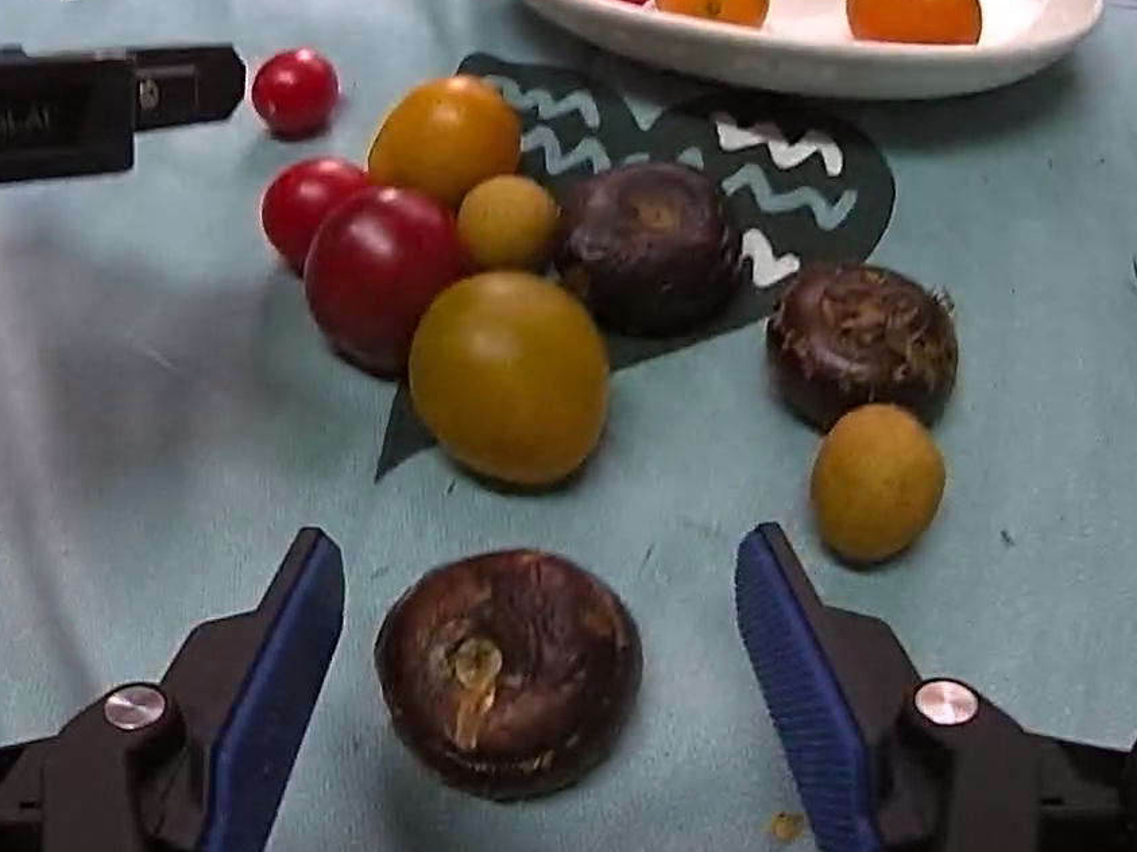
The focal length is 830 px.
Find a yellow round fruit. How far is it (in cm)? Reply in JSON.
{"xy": [881, 472], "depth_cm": 13.7}
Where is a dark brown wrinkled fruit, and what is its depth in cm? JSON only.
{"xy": [506, 661], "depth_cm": 11.9}
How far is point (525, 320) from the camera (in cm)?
15.3
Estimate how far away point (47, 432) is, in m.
0.181
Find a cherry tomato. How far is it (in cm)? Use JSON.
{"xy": [297, 88], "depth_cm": 25.1}
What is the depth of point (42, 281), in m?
0.222
